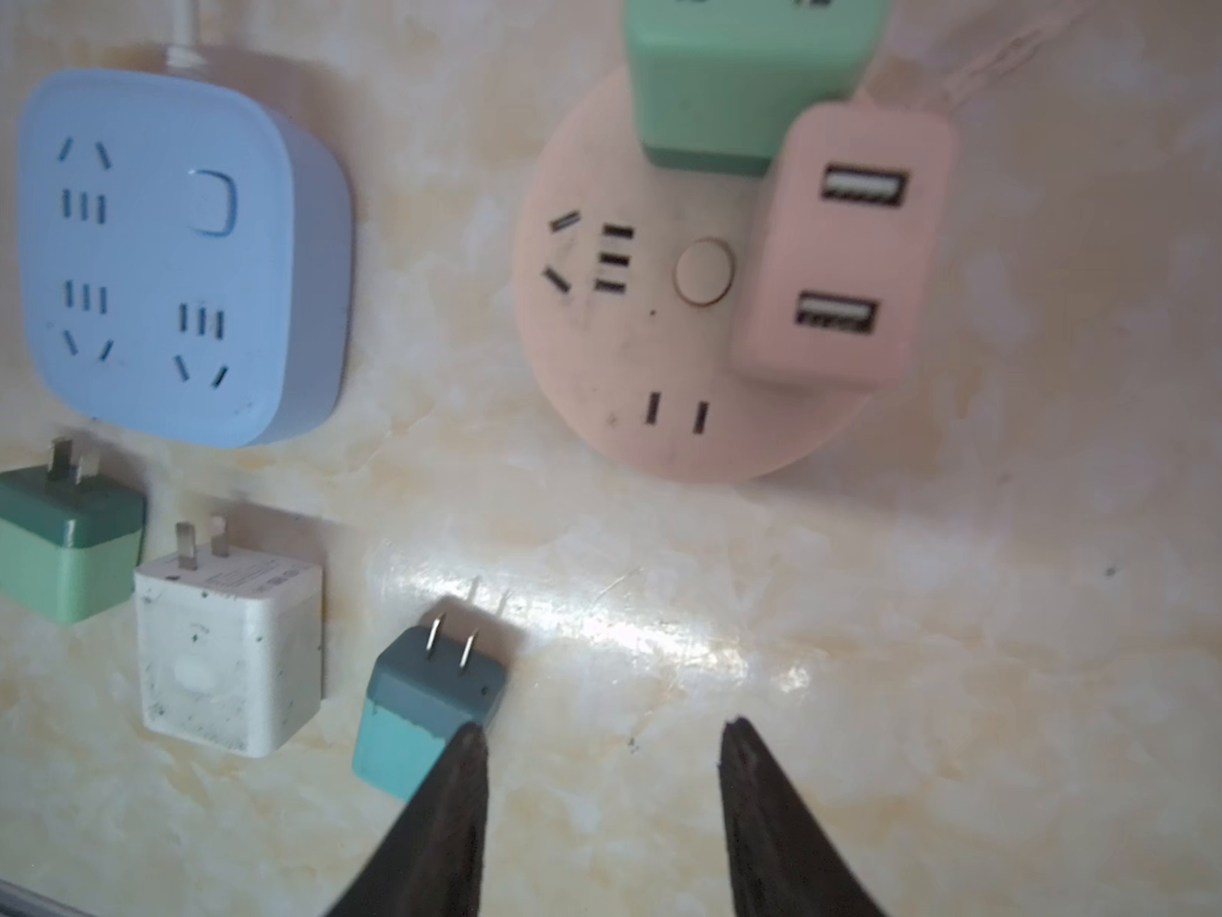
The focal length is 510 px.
With two side-by-side cameras at this spot, which would have the smaller pixel offset between views: the green adapter seen at (730, 79) or the pink round socket seen at (665, 358)?
the pink round socket
Would a stick that only spans the distance from the camera to the pink round socket seen at (665, 358) be long enough to touch the green adapter seen at (730, 79) from the camera?
yes
If this photo were rotated a quarter turn clockwise, which part would the pink USB adapter seen at (841, 247) end up in, bottom or top?
bottom
Does the pink USB adapter seen at (841, 247) come after or before the image centre in a left-to-right scan?
after
